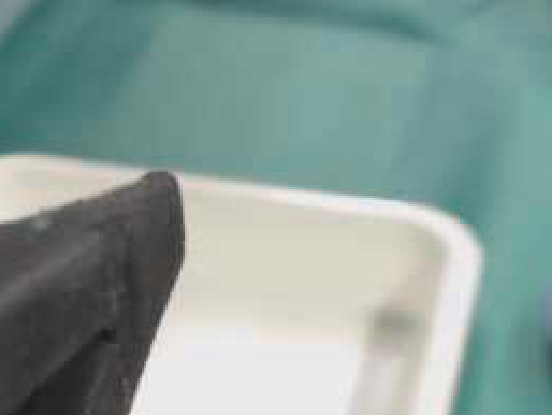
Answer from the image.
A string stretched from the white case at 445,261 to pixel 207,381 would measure 10 centimeters.
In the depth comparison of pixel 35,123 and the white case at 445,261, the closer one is the white case at 445,261.
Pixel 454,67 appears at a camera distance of 72 centimeters.
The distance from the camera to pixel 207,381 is 54 centimeters.
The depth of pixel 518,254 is 59 centimeters.
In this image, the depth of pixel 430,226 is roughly 55 centimeters.
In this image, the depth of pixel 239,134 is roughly 67 centimeters.
